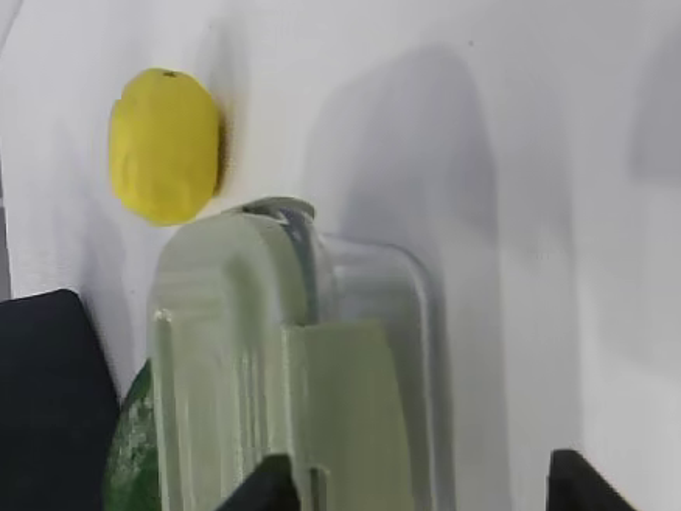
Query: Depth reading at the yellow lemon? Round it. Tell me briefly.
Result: That's 12 inches.
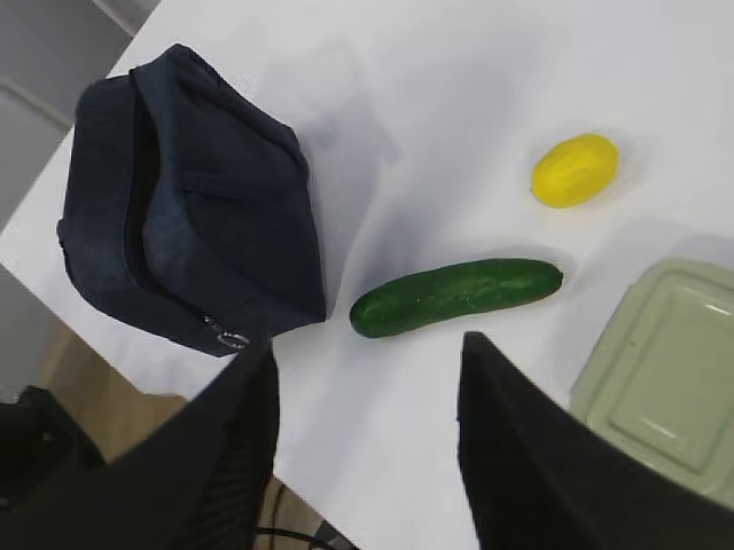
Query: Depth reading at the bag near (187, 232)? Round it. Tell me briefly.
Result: That's 15 inches.
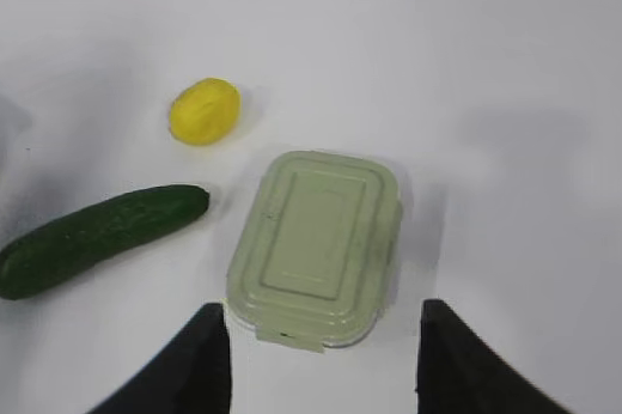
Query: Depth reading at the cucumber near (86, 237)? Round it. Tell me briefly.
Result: That's 17 inches.
